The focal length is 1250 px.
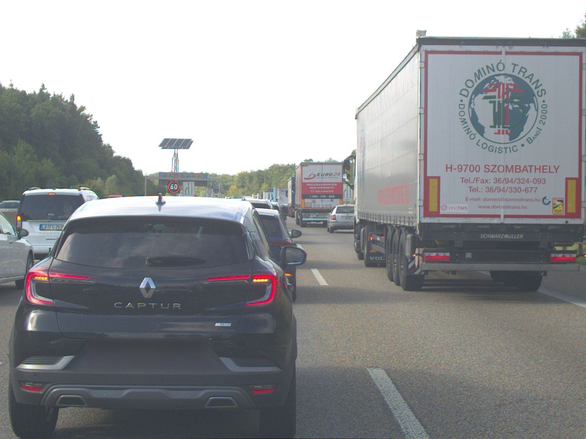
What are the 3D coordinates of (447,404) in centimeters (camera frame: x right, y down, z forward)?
(118, 141, 960)

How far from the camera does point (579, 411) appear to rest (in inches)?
371

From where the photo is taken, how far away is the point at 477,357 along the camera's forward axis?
12695 mm

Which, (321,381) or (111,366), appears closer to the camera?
(111,366)

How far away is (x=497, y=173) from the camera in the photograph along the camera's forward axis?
737 inches

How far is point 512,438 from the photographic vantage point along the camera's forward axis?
8345mm

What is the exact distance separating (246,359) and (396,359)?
17.5 ft

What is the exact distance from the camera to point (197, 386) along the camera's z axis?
720 cm

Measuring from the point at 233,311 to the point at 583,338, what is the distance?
8122 millimetres

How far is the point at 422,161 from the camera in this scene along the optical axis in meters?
19.4

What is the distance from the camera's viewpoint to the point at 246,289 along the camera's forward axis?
291 inches

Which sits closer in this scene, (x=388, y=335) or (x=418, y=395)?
(x=418, y=395)

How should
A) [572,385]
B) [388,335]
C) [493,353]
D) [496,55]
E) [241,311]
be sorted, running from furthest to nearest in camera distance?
[496,55] → [388,335] → [493,353] → [572,385] → [241,311]

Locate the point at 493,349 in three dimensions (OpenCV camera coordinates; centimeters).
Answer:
(212, 138, 1335)

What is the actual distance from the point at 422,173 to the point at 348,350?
7262 mm

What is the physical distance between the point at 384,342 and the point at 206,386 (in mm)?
6861

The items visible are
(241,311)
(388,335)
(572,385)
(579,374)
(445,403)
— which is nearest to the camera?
(241,311)

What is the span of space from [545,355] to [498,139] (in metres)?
6.32

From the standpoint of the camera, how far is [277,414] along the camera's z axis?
7329 mm

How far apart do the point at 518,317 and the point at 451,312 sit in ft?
4.73

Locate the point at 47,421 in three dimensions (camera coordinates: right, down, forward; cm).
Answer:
(-146, 120, 746)

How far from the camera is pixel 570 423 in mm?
8891

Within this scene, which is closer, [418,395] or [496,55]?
[418,395]
